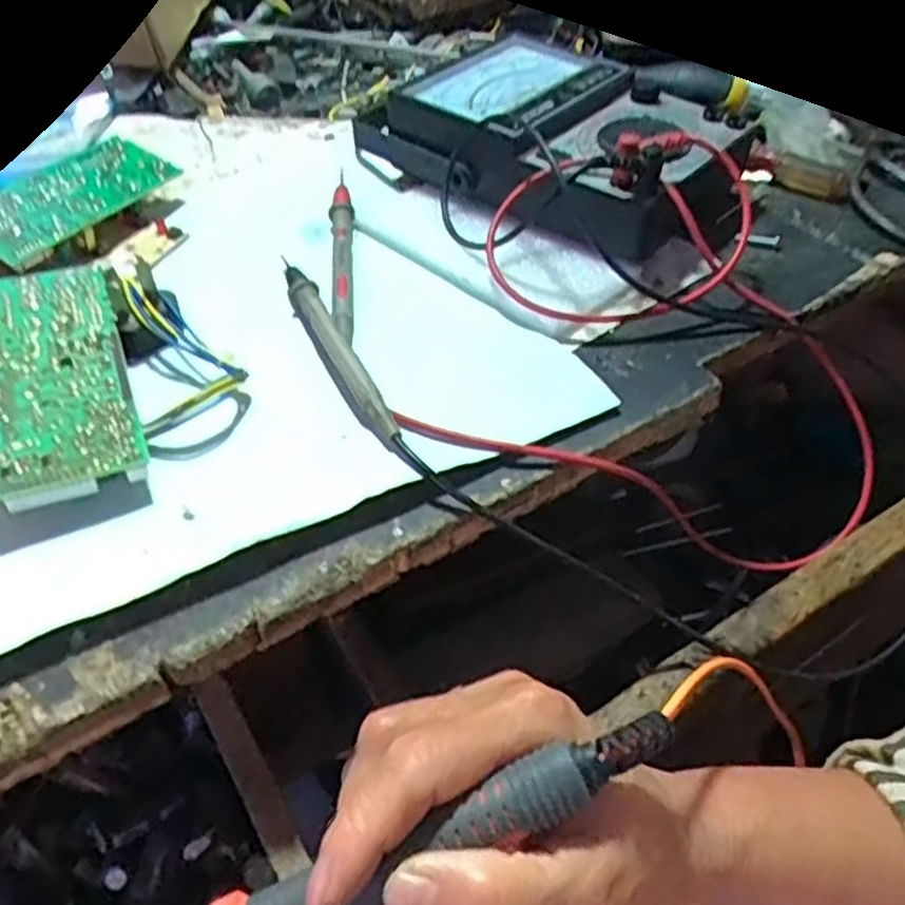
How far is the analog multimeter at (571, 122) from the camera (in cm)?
43.3
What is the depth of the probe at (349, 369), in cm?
35.5
